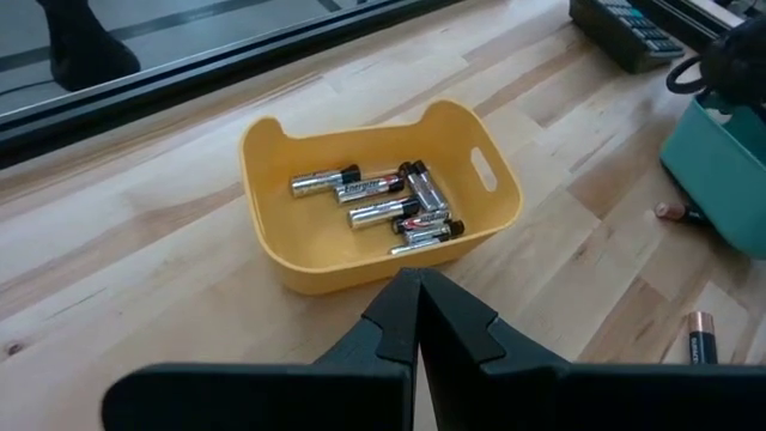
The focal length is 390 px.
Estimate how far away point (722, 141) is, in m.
0.312
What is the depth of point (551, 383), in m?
0.039
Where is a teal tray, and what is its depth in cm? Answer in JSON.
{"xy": [713, 151], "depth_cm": 31.9}
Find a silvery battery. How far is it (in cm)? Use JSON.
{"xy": [426, 220], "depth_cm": 26.1}
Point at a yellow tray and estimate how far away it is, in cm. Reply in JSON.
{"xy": [450, 139], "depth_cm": 27.3}
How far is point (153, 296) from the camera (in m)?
0.214
